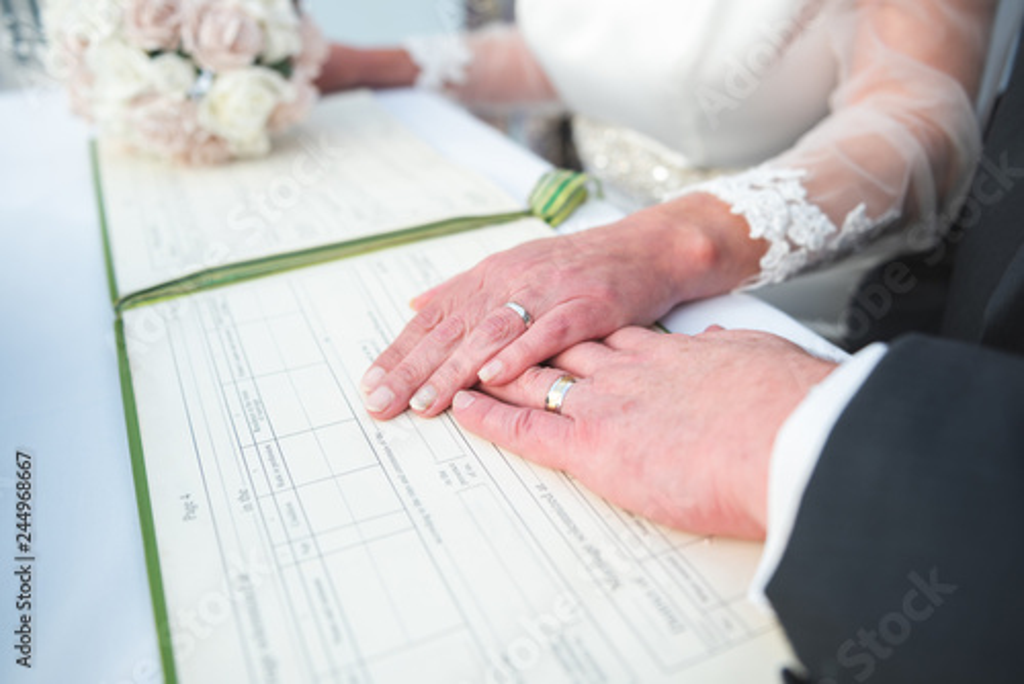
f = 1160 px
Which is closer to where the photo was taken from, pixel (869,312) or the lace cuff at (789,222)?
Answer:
lace cuff at (789,222)
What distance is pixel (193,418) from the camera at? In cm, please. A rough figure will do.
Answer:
47
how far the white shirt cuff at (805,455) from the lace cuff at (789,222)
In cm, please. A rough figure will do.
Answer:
23
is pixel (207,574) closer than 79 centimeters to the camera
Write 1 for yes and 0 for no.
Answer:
1
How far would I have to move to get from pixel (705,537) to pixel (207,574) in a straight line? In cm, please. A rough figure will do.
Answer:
18
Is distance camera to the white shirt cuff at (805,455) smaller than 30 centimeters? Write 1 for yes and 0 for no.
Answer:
0
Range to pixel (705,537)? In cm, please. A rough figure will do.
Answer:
42
